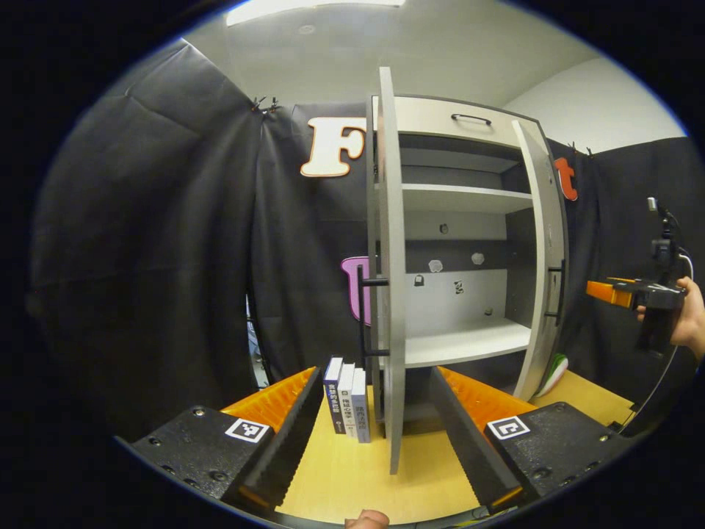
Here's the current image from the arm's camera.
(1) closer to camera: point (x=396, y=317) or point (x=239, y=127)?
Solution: The closer one is point (x=396, y=317).
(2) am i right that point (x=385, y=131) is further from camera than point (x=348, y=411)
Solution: no
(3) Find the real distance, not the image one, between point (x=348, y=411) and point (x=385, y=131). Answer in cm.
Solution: Roughly 68.3 centimeters in a straight line.
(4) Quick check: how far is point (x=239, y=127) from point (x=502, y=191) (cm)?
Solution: Roughly 88.3 centimeters in a straight line.
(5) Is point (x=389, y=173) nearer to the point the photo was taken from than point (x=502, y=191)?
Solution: yes
